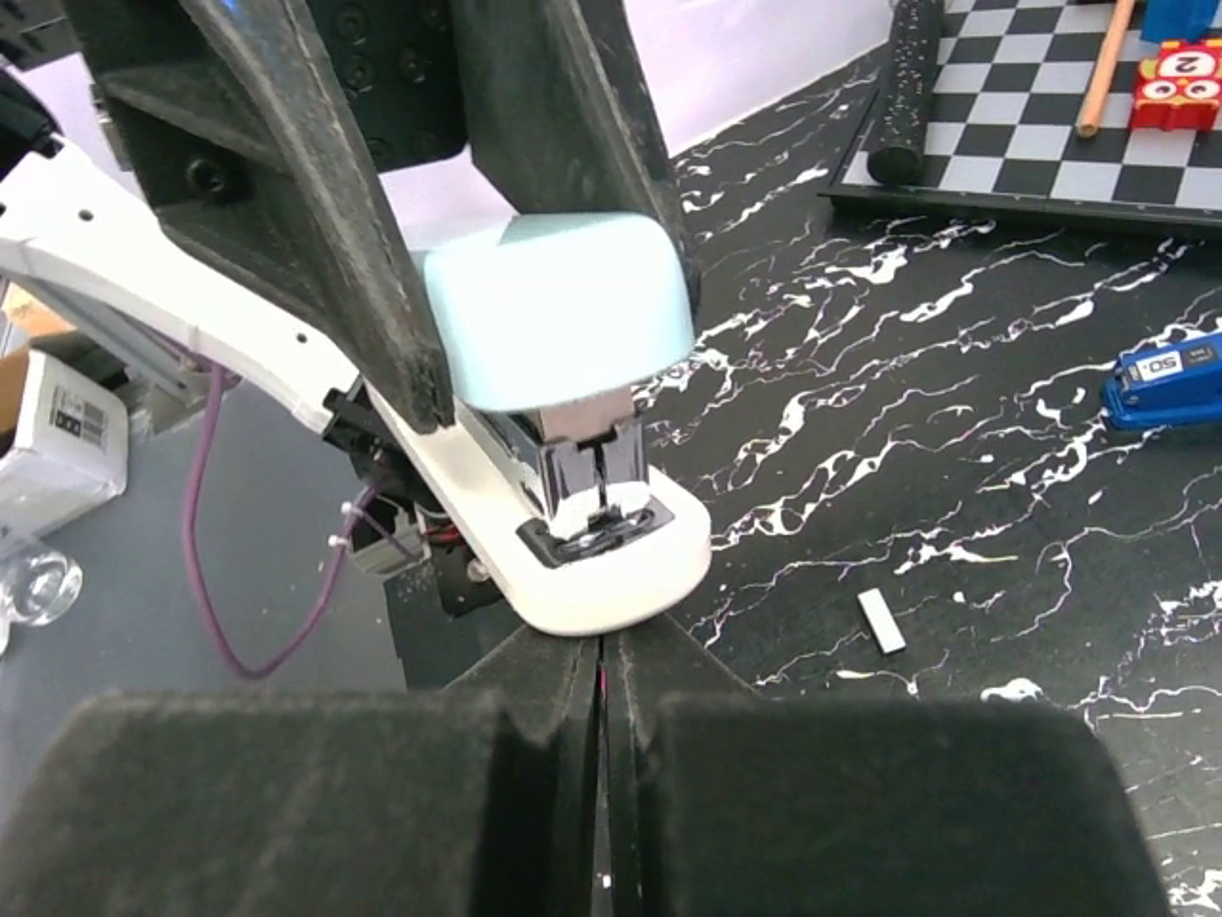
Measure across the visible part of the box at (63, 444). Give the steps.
Physical span: about 15.2 cm
Edge pixels: (63, 363), (63, 522)
Span in the image = 522 - 363 = 159 px
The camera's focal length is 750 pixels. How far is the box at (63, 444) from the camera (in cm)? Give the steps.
Depth = focal length * physical span / span in the image = 750 * 15.2 / 159 = 71.7 cm
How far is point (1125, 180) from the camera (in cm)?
48.9
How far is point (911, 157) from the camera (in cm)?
52.7
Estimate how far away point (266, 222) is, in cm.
12.4
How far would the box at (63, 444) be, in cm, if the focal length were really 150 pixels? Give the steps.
Depth = focal length * physical span / span in the image = 150 * 15.2 / 159 = 14.3 cm
